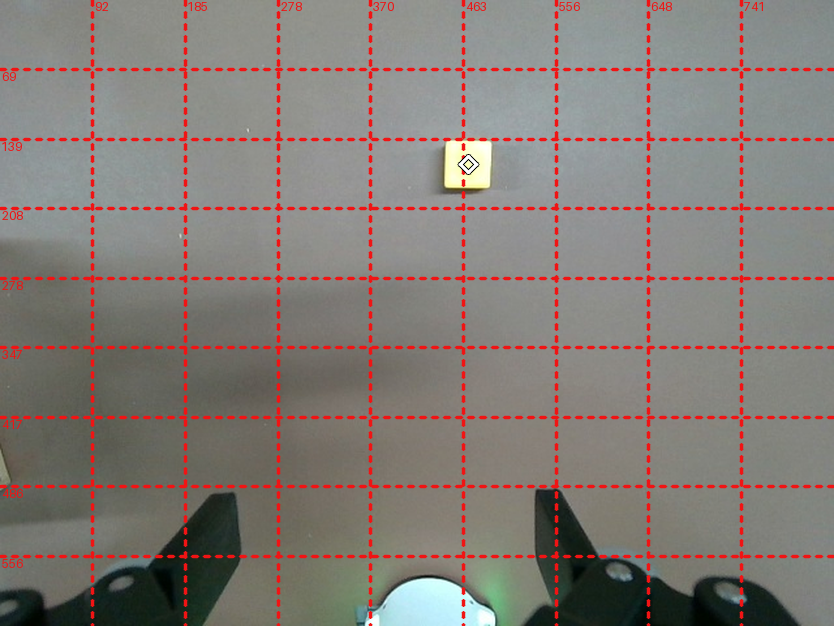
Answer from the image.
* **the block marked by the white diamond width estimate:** 2.1 inches
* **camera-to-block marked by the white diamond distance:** 21.6 inches
